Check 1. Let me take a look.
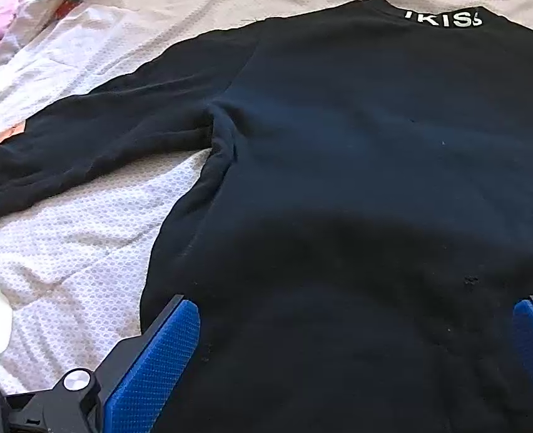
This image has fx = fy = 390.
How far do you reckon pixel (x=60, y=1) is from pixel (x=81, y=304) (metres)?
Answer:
Around 0.474 m.
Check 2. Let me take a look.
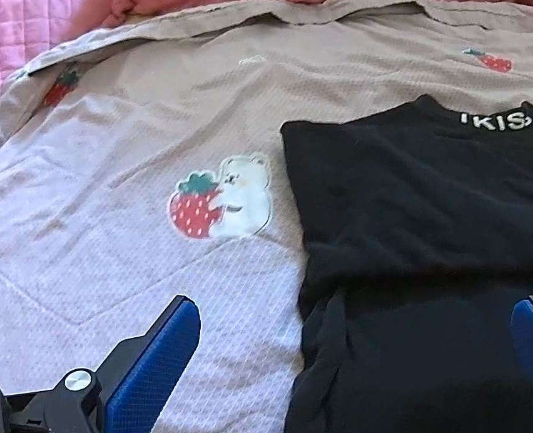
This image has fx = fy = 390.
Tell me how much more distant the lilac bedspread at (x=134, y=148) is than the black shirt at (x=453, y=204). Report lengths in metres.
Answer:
Around 0.113 m, I think.
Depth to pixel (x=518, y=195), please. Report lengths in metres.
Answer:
0.254 m from the camera.
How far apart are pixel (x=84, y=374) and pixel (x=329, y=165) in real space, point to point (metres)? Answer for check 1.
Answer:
0.208 m
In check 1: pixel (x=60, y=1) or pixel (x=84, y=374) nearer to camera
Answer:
Pretty sure it's pixel (x=84, y=374).
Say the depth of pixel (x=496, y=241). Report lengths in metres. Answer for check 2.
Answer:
Its depth is about 0.225 m.
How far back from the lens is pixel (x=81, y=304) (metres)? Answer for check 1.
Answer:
About 0.237 m from the camera.
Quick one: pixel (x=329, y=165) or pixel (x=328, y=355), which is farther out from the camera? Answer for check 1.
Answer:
Pixel (x=329, y=165) lies farther out.
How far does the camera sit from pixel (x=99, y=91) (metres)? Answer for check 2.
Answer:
I'd estimate 0.422 m.
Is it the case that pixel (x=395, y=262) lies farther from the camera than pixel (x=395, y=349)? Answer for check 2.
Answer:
Yes.
